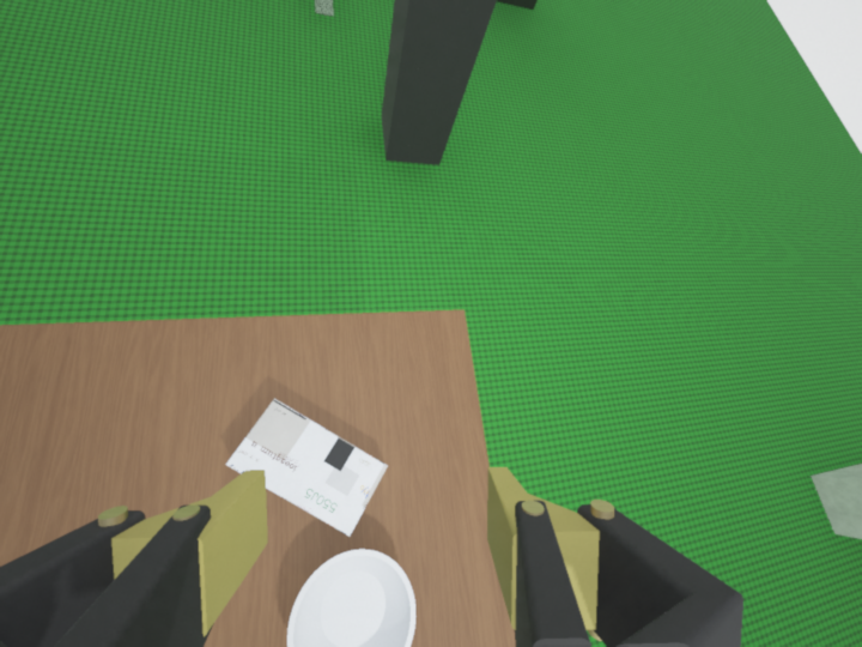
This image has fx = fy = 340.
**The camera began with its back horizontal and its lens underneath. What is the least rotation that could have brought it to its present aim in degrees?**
23

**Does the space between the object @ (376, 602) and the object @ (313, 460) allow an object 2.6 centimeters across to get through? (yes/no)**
No.

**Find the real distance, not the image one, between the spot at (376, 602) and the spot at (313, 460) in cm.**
15.3

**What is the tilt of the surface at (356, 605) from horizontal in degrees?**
0

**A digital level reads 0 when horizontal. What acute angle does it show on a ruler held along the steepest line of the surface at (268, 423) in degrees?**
0

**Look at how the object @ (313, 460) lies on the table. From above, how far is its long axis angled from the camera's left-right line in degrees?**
29

